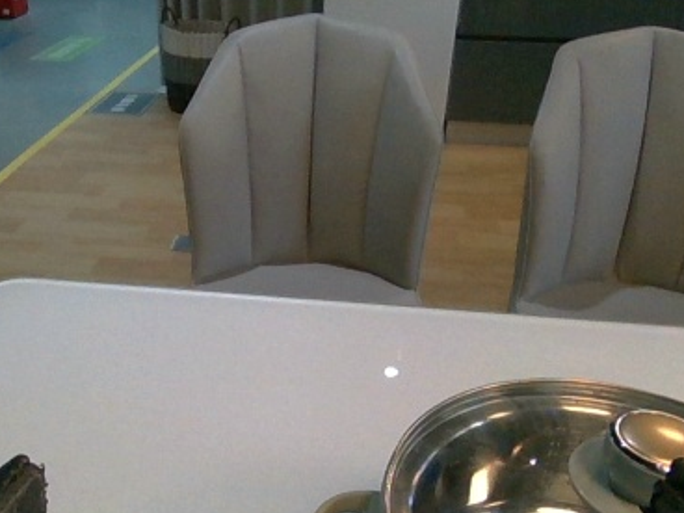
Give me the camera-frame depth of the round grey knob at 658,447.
33.3 cm, roughly.

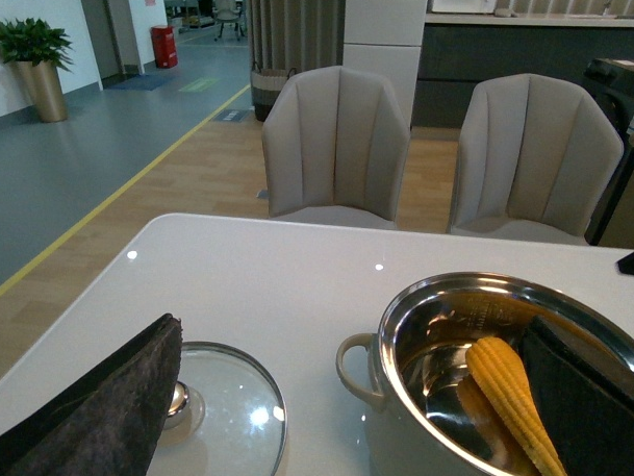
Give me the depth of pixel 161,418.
8.9 cm, roughly.

